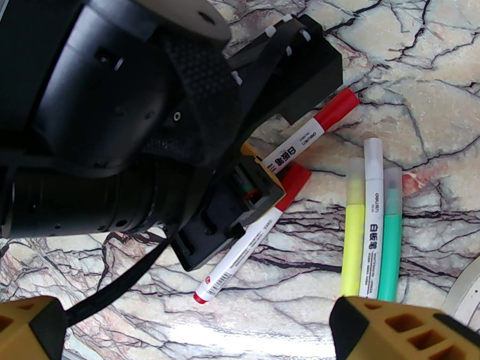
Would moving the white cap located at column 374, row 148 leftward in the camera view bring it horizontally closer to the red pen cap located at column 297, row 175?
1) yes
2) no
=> 1) yes
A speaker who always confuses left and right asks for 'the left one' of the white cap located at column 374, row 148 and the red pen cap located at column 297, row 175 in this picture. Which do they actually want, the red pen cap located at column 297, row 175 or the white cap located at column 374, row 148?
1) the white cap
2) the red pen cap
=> 1) the white cap
